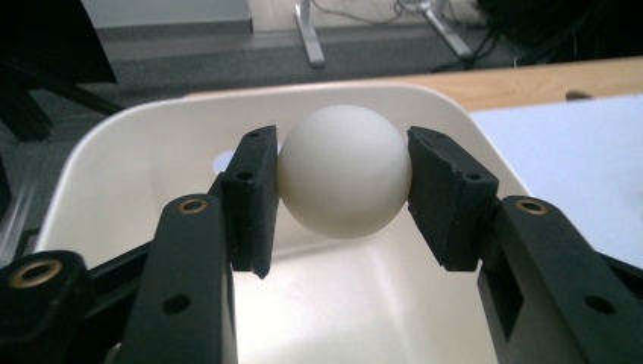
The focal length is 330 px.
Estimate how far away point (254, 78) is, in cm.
147.0
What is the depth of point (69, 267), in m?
0.060
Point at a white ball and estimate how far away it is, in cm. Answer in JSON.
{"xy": [345, 160], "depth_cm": 10.2}
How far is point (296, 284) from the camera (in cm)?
25.2
